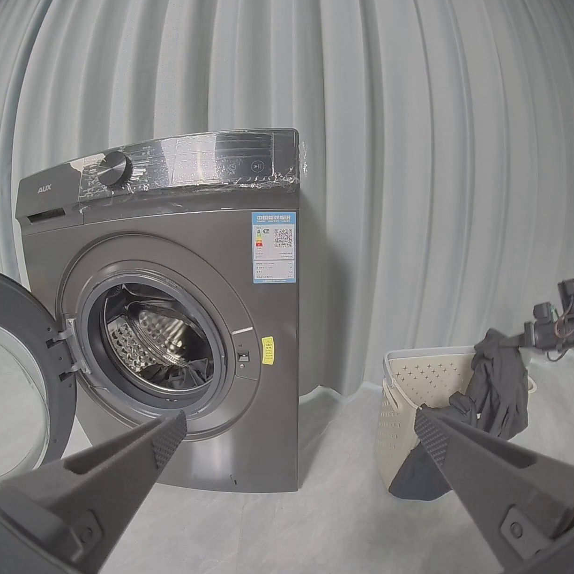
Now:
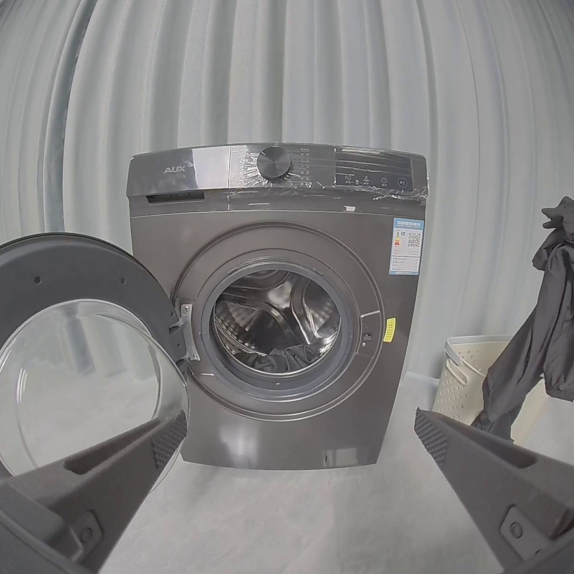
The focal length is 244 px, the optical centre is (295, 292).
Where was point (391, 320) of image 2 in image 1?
[268, 339]
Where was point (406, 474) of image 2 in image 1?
[331, 505]
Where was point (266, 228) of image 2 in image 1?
[118, 239]
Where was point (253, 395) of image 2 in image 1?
[143, 412]
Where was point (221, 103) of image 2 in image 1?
[146, 106]
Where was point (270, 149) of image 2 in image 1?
[113, 154]
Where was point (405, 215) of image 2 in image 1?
[266, 208]
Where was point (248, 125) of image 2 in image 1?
[169, 126]
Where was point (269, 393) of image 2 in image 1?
[157, 411]
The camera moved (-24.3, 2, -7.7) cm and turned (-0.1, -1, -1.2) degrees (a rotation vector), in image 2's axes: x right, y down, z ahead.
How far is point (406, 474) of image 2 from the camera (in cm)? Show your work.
Match in image 1: (331, 505)
Lens distortion: too large to triangulate
Depth by eye ≈ 59.7 cm
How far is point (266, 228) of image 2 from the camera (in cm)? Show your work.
Match in image 1: (118, 239)
Lens distortion: too large to triangulate
Depth by eye ≈ 44.1 cm
